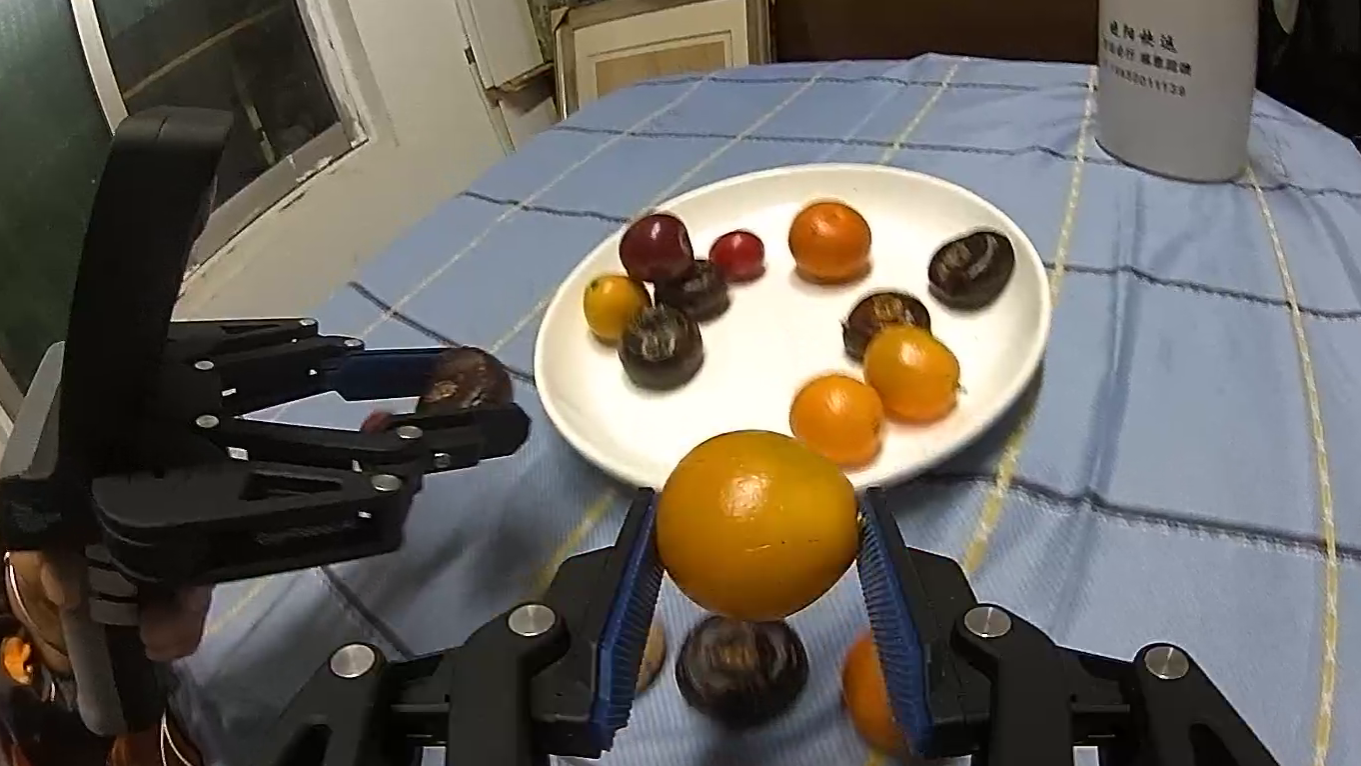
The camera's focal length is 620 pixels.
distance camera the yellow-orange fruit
Measured from the camera, the yellow-orange fruit is 10.0 centimeters away.
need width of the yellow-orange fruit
Width-wise, the yellow-orange fruit comes in at 3.6 centimeters.
